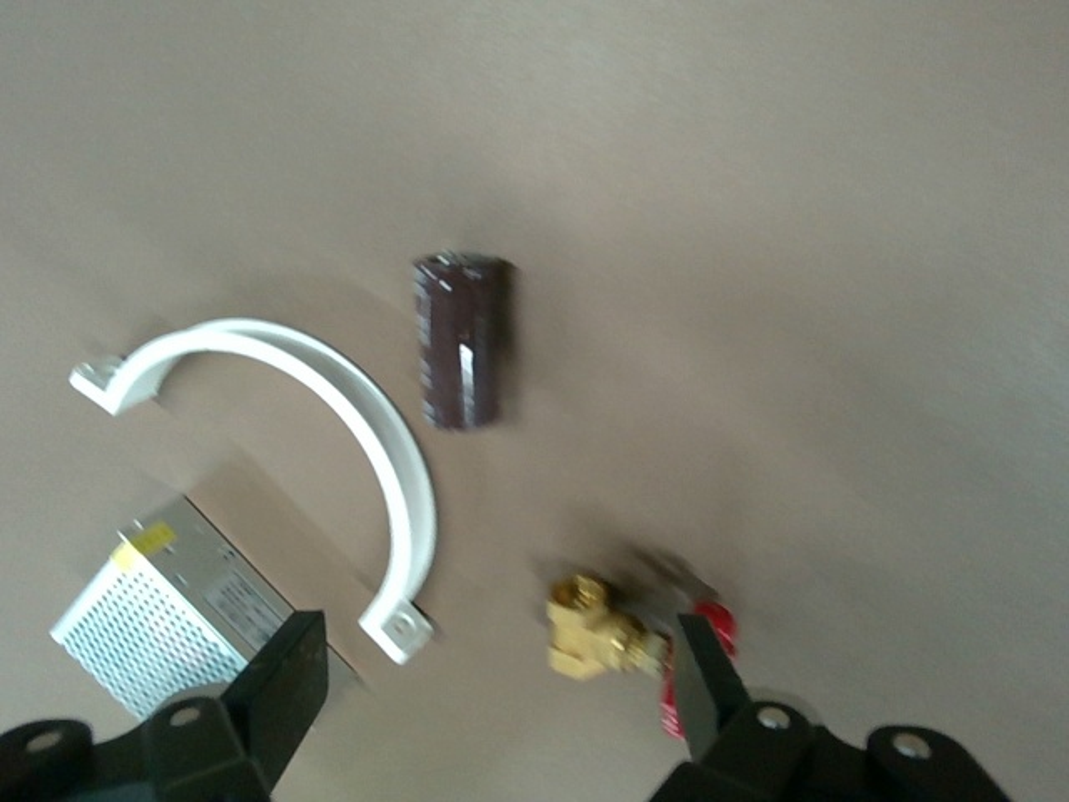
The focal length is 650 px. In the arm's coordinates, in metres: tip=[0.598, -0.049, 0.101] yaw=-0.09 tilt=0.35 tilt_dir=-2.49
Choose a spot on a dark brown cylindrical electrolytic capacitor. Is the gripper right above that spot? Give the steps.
Dark brown cylindrical electrolytic capacitor: pixel (461, 288)
Where the gripper would land: (582, 480)
Error right in the picture ≈ -0.038 m
Error up in the picture ≈ 0.080 m
Picture right, in the arm's axes = (cos(yaw), sin(yaw)) = (cos(-0.09), sin(-0.09)) = (0.996, -0.090)
Picture up, in the arm's axes = (-sin(yaw), cos(yaw)) = (0.090, 0.996)
Move = error right × picture right + error up × picture up = -0.038 × (0.996, -0.090) + 0.080 × (0.090, 0.996) = (-0.031, 0.083) m
New position = tip + move = (0.598, -0.049) + (-0.031, 0.083) = (0.567, 0.034) m
Length of the move = √((-0.031)² + 0.083²) = 0.089 m
Lined up (within 0.02 m)? 0.089 ≥ 0.02, so no
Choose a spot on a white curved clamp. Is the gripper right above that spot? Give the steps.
White curved clamp: pixel (117, 383)
Where the gripper would land: (582, 480)
Error right in the picture ≈ -0.203 m
Error up in the picture ≈ 0.036 m
Picture right, in the arm's axes = (cos(yaw), sin(yaw)) = (cos(-0.09), sin(-0.09)) = (0.996, -0.090)
Picture up, in the arm's axes = (-sin(yaw), cos(yaw)) = (0.090, 0.996)
Move = error right × picture right + error up × picture up = -0.203 × (0.996, -0.090) + 0.036 × (0.090, 0.996) = (-0.199, 0.054) m
New position = tip + move = (0.598, -0.049) + (-0.199, 0.054) = (0.399, 0.005) m
Length of the move = √((-0.199)² + 0.054²) = 0.206 m
Lined up (within 0.02 m)? 0.206 ≥ 0.02, so no
